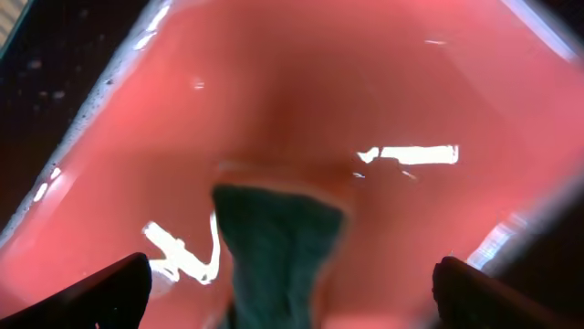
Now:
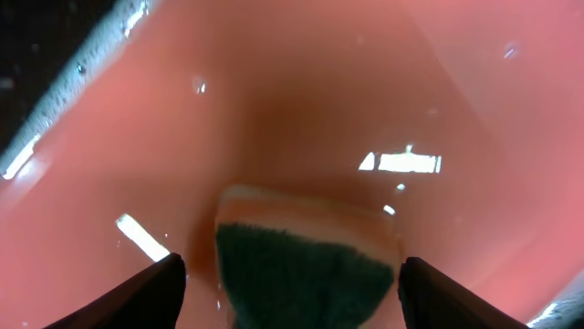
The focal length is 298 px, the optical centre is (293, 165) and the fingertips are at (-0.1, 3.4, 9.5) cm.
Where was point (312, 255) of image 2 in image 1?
[280, 202]
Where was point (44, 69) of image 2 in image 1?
[83, 84]
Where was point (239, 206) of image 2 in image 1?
[231, 173]
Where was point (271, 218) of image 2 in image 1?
[253, 181]
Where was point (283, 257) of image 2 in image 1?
[262, 205]
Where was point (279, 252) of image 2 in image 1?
[259, 202]
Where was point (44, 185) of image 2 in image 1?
[89, 168]
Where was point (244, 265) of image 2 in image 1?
[234, 213]
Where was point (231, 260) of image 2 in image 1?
[224, 210]
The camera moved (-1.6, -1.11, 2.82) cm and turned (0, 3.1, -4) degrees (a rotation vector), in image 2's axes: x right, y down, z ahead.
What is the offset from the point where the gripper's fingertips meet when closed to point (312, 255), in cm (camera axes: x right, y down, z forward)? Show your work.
In image 1: (280, 202)
Lens distortion: small
Without the rotation = (280, 202) rotated by (0, -3.1, 4) degrees = (261, 201)
Disparity in y = 201 − 255 = -54 px
Pixels from centre = 201 − 165 = 36 px
Depth = (focal length × move down − pixels from centre × move ahead) ÷ disparity = (298 × (-1.11) − 36 × 2.82) ÷ (-54) = (-330.78 − 101.52) ÷ (-54) = -432.3 ÷ (-54) = 8.0 cm
Right of the camera = (x − centre x) × depth ÷ focal length = (312 − 293) × 8.0 ÷ 298 = 0.5 cm
Down from the camera = (y − centre y) × depth ÷ focal length = (255 − 165) × 8.0 ÷ 298 = 2.4 cm
From the fingertips = (right, down, depth) − fingertips = (0.5, 2.4, 8.0) − (-0.1, 3.4, 9.5) = (0.6, -1.0, -1.5) cm
Would the fingertips close on that exact spot? maybe
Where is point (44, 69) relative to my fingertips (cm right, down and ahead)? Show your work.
In image 1: (83, 84)
Lens distortion: small, but the shift is too small to rely on once the turn is undone
Depth ≈ 8.3 cm
Right of the camera = (x − centre x) × depth ÷ focal length = (44 − 293) × 8.3 ÷ 298 = -6.9 cm
Down from the camera = (y − centre y) × depth ÷ focal length = (69 − 165) × 8.3 ÷ 298 = -2.7 cm
From the fingertips = (right, down, depth) − fingertips = (-6.9, -2.7, 8.3) − (-0.1, 3.4, 9.5) = (-6.8, -6.1, -1.2) cm
Would the fingertips close on that exact spot? no
